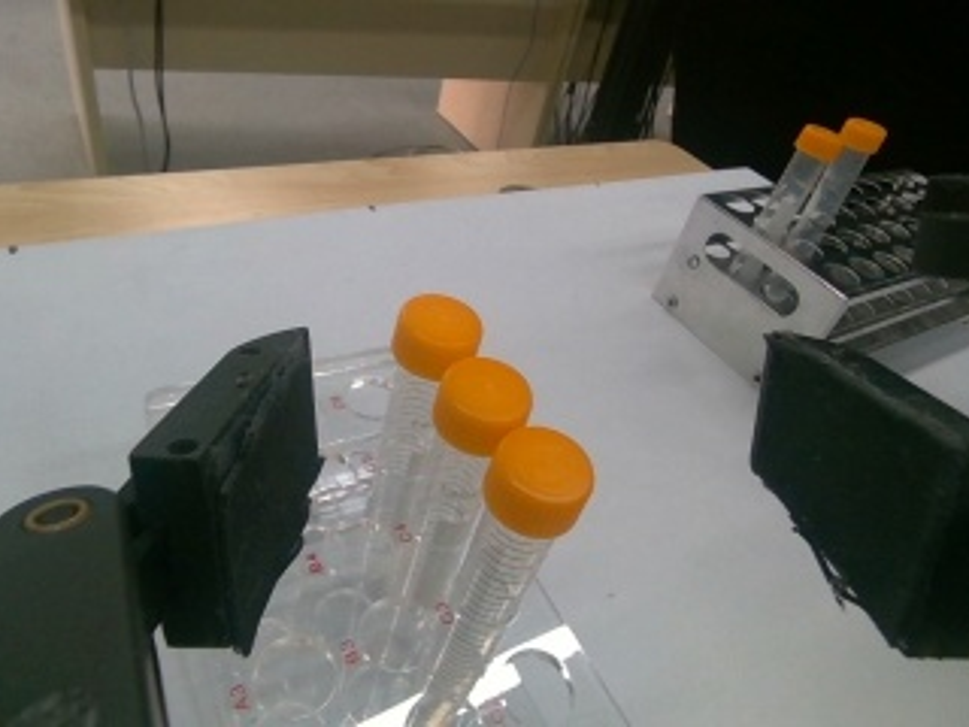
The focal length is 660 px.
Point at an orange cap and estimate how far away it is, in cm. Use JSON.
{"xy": [537, 480], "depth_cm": 12.6}
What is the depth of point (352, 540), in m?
0.168
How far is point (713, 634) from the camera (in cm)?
24.7
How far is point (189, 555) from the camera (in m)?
0.069
